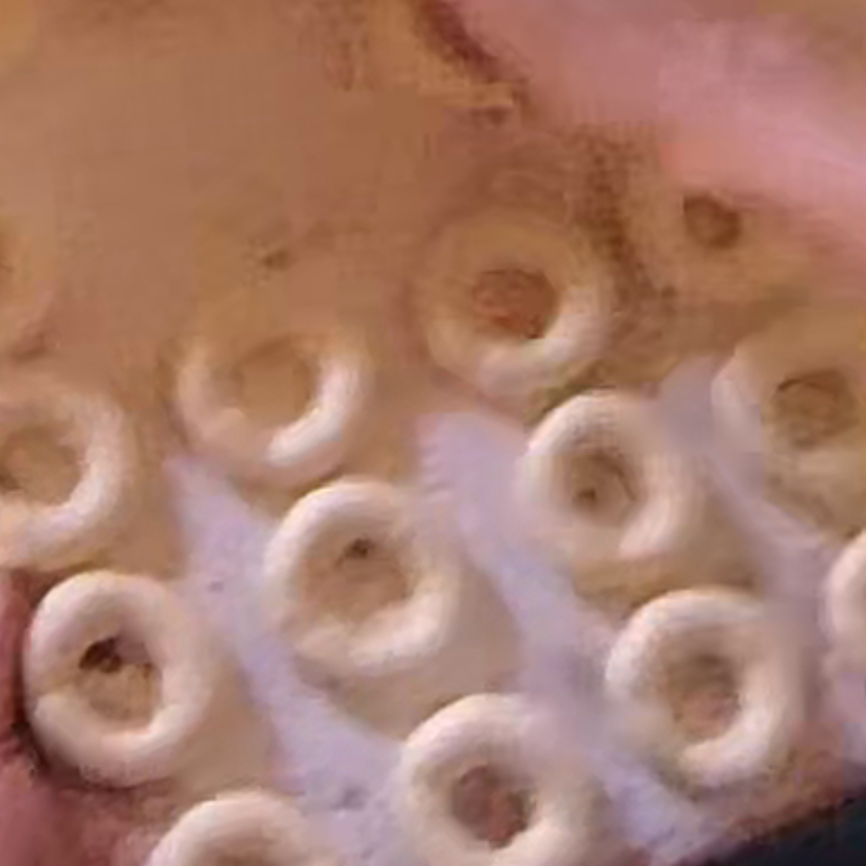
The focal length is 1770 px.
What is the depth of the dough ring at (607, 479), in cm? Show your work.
Endpoints: (519, 481), (694, 481)
Actual size ≈ 6.1 cm
Apparent size = 694 - 519 = 175 px
Depth = focal length * actual size / apparent size = 1770 * 6.1 / 175 = 61.7 cm
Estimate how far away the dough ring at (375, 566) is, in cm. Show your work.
Endpoints: (263, 578), (461, 578)
Actual size ≈ 6.7 cm
Apparent size = 461 - 263 = 198 px
Depth = focal length * actual size / apparent size = 1770 * 6.7 / 198 = 59.9 cm
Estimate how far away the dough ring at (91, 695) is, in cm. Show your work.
Endpoints: (118, 572), (118, 786)
Actual size ≈ 7.0 cm
Apparent size = 786 - 572 = 214 px
Depth = focal length * actual size / apparent size = 1770 * 7.0 / 214 = 57.9 cm
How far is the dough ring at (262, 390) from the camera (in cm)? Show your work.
Endpoints: (174, 393), (373, 393)
Actual size ≈ 6.8 cm
Apparent size = 373 - 174 = 199 px
Depth = focal length * actual size / apparent size = 1770 * 6.8 / 199 = 60.5 cm
